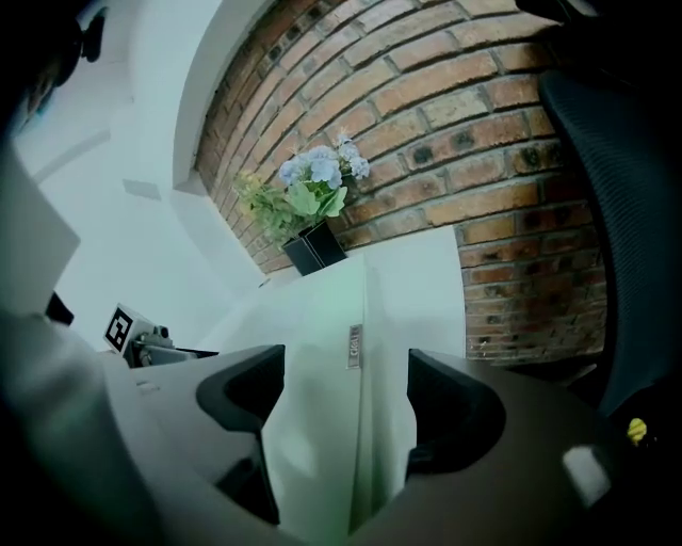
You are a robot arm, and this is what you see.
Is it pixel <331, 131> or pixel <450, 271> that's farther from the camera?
pixel <331, 131>
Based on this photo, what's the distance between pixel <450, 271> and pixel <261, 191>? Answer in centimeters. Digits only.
39.8
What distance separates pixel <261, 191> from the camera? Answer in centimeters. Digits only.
32.3
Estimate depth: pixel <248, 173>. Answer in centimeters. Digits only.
30.0
